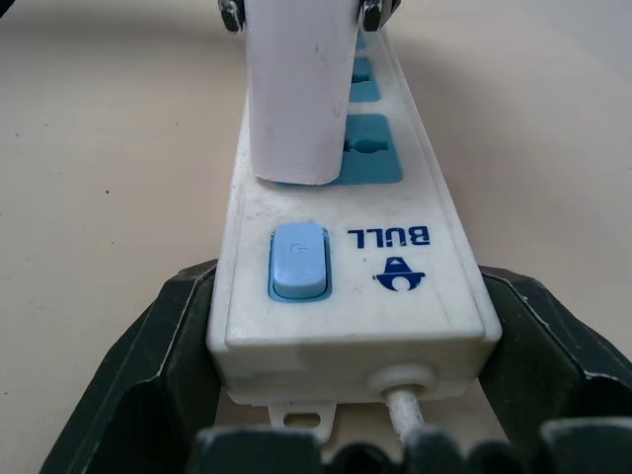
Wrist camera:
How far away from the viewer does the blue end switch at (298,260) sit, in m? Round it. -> About 0.08m.
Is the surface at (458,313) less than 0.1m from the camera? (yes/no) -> Yes.
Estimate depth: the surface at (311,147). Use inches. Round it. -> About 3in.
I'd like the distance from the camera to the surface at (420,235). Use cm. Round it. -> About 8cm.
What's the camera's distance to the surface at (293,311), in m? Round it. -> About 0.07m.
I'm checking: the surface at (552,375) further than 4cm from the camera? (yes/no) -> Yes.
